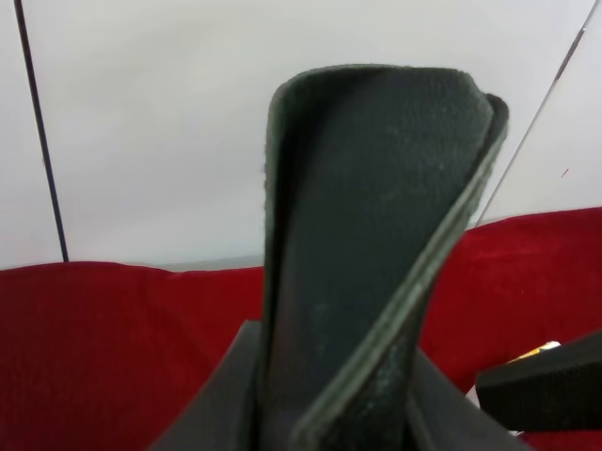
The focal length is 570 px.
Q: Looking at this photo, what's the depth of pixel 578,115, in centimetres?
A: Close to 41.1 cm.
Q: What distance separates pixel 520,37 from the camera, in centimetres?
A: That's 34.0 cm.
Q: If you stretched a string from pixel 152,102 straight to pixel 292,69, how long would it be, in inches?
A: My estimate is 3.1 in.
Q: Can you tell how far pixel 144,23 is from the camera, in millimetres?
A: 284 mm, roughly.
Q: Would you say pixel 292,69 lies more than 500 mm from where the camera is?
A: no
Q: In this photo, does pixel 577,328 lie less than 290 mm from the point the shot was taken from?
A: no
